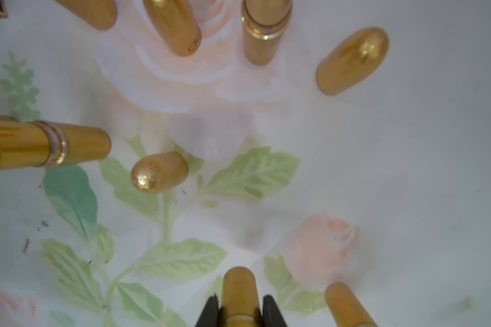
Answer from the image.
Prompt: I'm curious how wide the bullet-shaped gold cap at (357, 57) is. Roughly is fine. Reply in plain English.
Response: Best guess: 2 centimetres.

